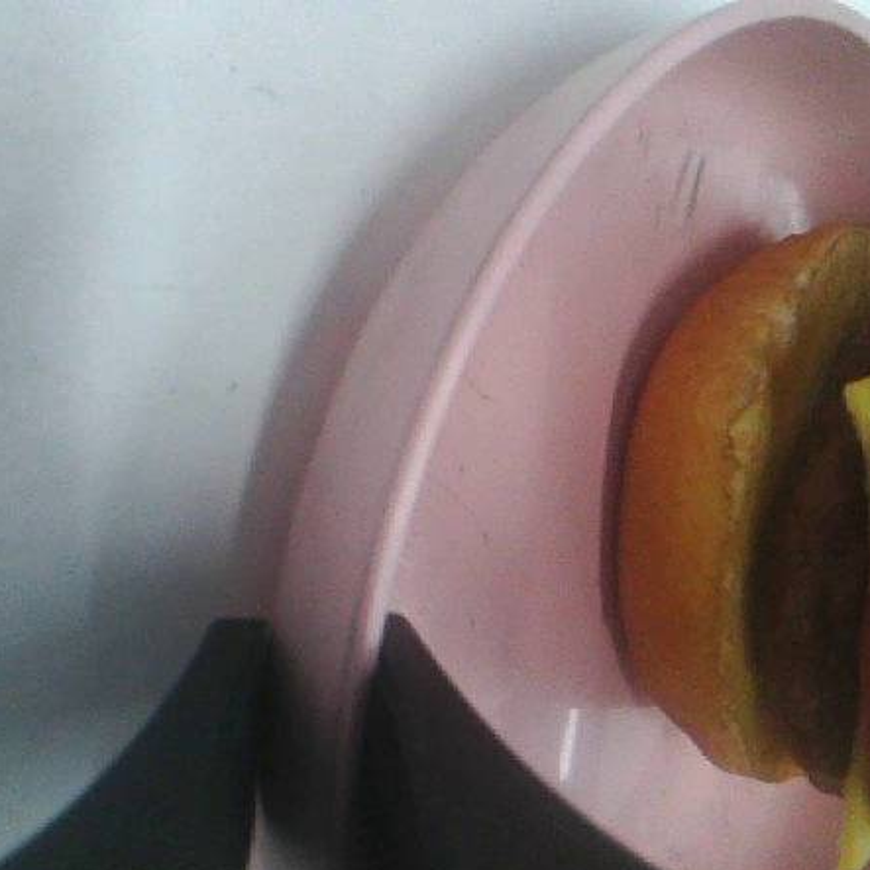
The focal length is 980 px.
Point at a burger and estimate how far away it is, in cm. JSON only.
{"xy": [778, 499], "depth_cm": 15.7}
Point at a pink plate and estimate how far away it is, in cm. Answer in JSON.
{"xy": [454, 509], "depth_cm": 14.6}
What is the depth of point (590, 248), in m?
0.155
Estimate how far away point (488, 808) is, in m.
0.076
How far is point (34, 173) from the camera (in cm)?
10.6
